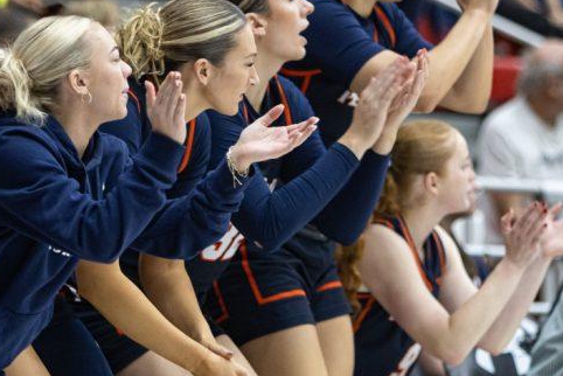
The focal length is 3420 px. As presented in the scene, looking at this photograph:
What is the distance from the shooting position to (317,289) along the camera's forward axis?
26.4 ft

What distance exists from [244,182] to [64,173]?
0.63 metres

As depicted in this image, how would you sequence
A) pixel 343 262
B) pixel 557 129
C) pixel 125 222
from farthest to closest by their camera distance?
pixel 557 129 > pixel 343 262 > pixel 125 222

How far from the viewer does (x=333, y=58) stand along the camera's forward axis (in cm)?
814

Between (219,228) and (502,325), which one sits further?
(502,325)

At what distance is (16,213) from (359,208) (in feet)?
5.81

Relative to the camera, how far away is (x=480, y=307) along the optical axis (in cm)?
847

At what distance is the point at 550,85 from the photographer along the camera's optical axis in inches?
552

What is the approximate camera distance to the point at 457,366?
9.82 metres

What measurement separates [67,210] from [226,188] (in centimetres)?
66

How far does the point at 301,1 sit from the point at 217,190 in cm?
119

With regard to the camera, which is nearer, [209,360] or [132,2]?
[209,360]

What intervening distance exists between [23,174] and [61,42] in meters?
0.51

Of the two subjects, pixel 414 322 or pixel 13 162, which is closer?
pixel 13 162

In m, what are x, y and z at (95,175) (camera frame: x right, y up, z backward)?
(-0.36, 0.02, -6.61)

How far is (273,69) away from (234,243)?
42 centimetres

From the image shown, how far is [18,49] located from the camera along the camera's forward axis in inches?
261

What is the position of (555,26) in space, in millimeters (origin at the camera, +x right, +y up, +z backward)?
(1334, 788, -16676)

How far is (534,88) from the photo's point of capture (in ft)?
46.3

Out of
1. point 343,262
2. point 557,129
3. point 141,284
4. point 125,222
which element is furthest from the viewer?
point 557,129

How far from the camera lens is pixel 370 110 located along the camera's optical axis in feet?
24.1

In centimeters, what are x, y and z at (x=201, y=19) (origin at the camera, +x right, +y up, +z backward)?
(-17, 35, -720)

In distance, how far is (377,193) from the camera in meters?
7.79
